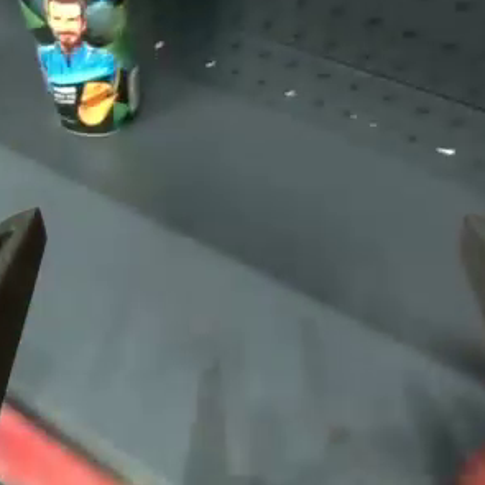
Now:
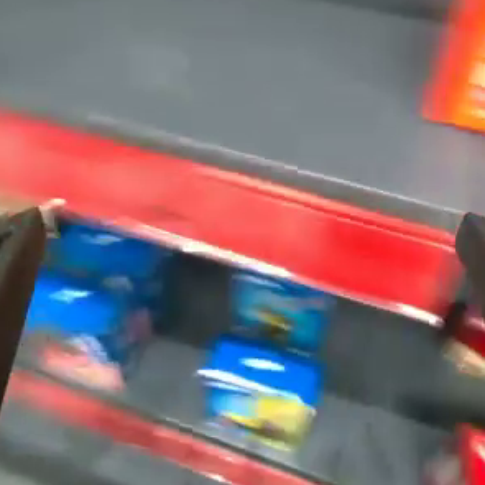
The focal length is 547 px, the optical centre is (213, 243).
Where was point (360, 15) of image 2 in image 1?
[407, 362]
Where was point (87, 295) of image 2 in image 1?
hidden
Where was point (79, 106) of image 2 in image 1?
[125, 451]
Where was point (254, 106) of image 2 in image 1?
[283, 483]
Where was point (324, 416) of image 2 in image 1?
out of view
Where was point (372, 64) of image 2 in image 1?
[406, 442]
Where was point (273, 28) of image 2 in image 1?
[320, 368]
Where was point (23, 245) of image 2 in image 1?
on the gripper
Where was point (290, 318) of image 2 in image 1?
out of view
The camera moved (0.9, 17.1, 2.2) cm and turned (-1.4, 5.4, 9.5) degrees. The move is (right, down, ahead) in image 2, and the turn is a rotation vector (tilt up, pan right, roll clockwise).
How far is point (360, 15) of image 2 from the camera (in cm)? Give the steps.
Match in image 1: (407, 362)
Lens distortion: small
Corrected for the turn = (407, 362) rotated by (1.4, -5.4, -9.5) degrees = (365, 317)
Parallax in y = 317 - 15 = 302 px
Pixels from centre = 317 - 243 = 74 px
Depth = (focal length · move down - pixels from centre · move ahead) / parallax = (547 · 17.1 - 74 · 2.2) / 302 = (9353.7 - 162.8) / 302 = 9190.9 / 302 = 30.4 cm
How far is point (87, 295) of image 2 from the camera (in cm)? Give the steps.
Match in image 1: hidden, so can't triangulate
Depth ≈ 50.3 cm
